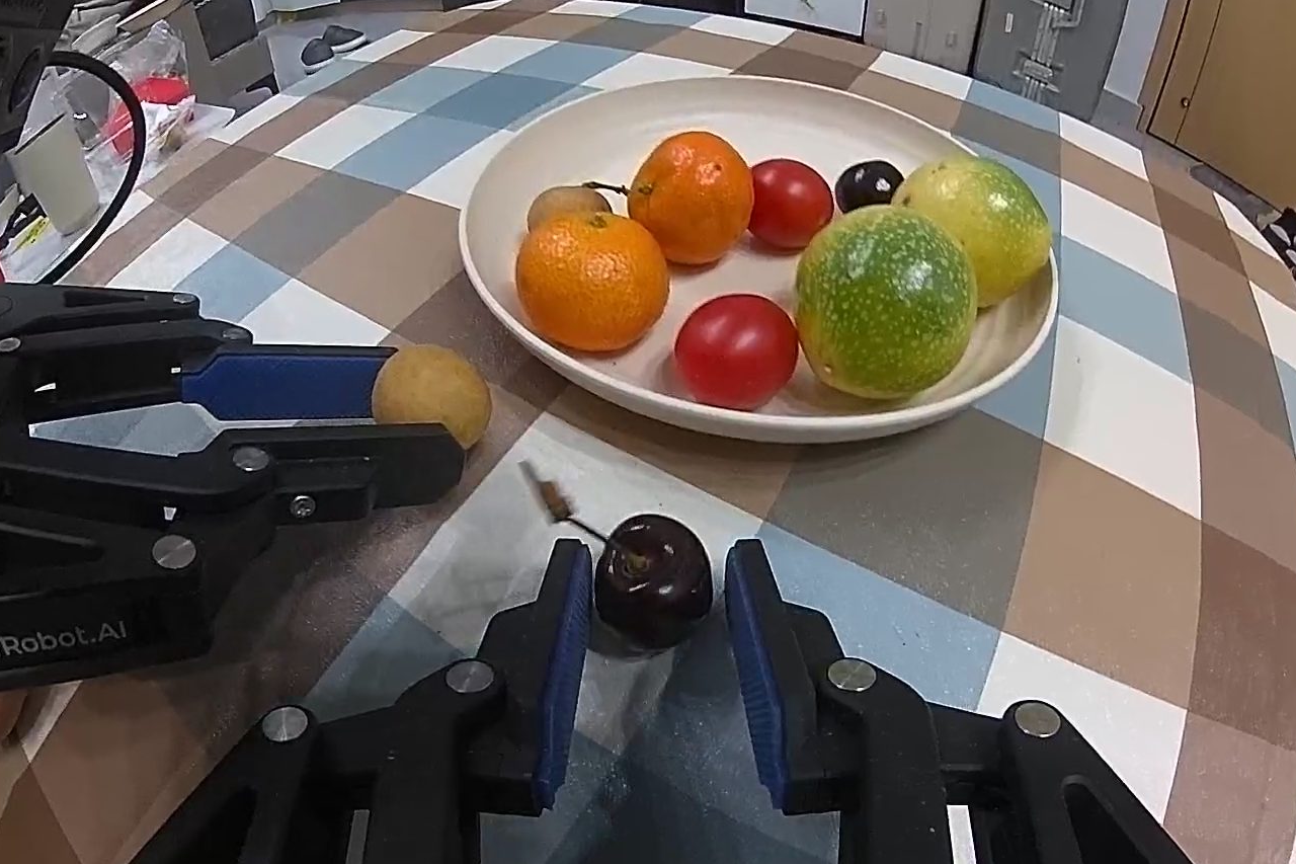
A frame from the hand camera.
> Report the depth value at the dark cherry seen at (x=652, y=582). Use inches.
About 4.8 inches
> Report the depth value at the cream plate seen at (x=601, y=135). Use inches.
About 10.2 inches
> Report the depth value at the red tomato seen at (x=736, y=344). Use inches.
About 6.2 inches
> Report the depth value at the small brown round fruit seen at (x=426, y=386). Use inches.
About 5.6 inches
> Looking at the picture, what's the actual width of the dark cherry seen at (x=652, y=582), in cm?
About 2.6 centimetres
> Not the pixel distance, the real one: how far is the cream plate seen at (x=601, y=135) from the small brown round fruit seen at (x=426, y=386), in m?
About 0.168 metres
